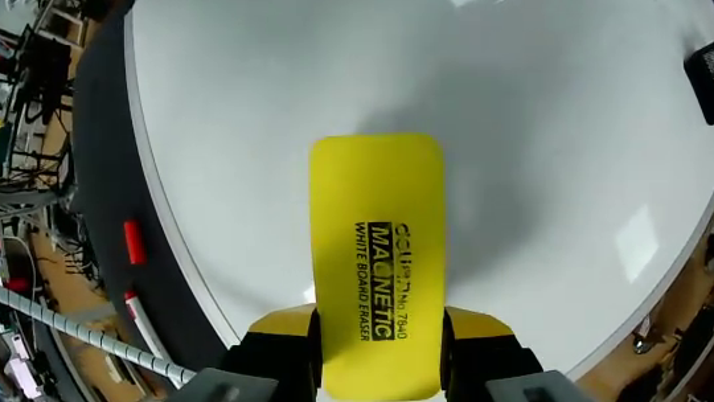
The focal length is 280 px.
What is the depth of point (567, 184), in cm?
14.2
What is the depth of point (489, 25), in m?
0.149
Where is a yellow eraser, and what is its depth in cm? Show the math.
Location: (376, 185)
Opposite edges: (314, 269), (445, 266)
Span in the image = √((445 - 314)² + (269 - 266)²) = 131 px
Actual span ≈ 4.3 cm
Distance from the camera = focal length × actual span / span in the image = 280 × 4.3 / 131 = 9.2 cm
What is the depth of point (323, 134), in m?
0.157
